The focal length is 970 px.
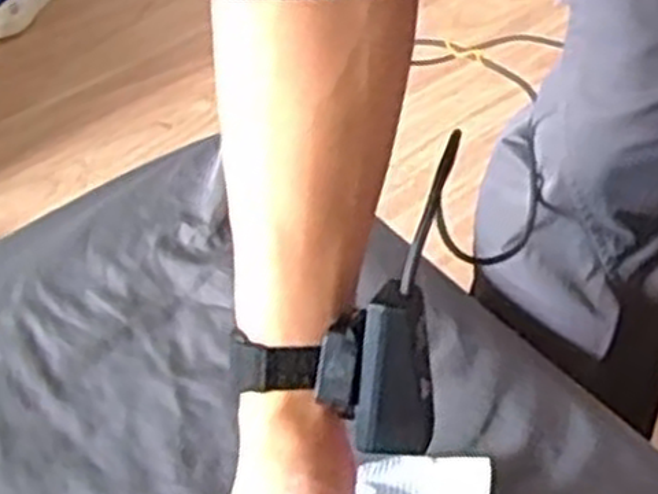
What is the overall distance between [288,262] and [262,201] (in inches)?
1.13

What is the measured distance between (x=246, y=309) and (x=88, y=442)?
0.25 m

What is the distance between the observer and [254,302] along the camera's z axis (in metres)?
0.43

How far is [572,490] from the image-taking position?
625mm

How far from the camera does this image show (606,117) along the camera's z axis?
61.6cm

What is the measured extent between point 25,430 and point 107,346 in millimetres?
79

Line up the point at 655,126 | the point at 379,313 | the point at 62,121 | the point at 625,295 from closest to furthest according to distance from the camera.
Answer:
the point at 379,313 → the point at 655,126 → the point at 625,295 → the point at 62,121

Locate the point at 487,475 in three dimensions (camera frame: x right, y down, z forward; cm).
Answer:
(9.2, 13.5, 61.5)

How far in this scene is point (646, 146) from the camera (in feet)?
2.02

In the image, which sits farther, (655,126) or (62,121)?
(62,121)

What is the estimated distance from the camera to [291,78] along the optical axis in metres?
0.39

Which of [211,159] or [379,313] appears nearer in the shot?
[379,313]

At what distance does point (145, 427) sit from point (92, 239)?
0.15 meters

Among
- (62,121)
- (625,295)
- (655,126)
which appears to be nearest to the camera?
(655,126)

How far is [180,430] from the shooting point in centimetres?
63.2

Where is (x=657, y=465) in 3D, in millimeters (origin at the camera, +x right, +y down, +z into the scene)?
(199, 132, 643)

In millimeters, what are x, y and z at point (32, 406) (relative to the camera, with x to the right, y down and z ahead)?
(-198, 106, 640)

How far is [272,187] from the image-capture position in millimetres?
413

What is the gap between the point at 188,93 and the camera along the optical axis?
1449mm

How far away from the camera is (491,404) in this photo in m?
0.66

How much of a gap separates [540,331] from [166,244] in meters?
0.28

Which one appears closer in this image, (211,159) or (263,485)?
(263,485)

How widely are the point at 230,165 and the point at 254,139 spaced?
0.02 metres
